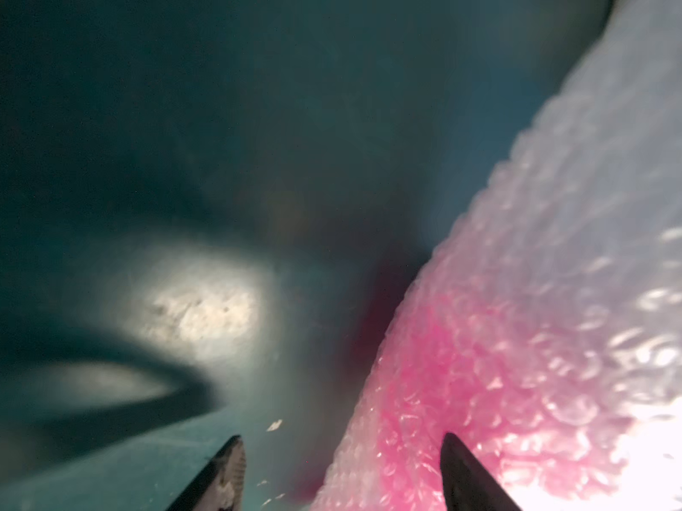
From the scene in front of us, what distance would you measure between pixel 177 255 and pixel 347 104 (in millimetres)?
56

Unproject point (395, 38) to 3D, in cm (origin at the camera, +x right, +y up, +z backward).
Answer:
(1.4, 5.4, -7.7)

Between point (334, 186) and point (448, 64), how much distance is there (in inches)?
2.00

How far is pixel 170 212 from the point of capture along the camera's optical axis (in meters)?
0.064

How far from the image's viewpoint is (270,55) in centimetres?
6.2

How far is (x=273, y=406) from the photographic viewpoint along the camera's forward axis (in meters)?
0.116

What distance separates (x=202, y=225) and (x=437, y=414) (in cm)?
10.2

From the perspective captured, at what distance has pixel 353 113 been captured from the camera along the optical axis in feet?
0.260

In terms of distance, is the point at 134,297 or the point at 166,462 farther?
the point at 166,462

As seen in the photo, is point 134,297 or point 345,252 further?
point 345,252

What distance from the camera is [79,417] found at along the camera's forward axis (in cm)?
7.1

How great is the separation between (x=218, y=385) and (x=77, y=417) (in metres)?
0.034

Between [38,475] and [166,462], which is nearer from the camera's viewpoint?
[38,475]

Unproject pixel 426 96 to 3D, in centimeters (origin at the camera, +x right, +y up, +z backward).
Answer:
(2.7, 4.7, -9.1)

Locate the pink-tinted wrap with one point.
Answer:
[605, 220]

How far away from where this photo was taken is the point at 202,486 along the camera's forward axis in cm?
6.8

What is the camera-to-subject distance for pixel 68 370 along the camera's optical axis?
6.5 cm

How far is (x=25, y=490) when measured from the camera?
0.071 metres
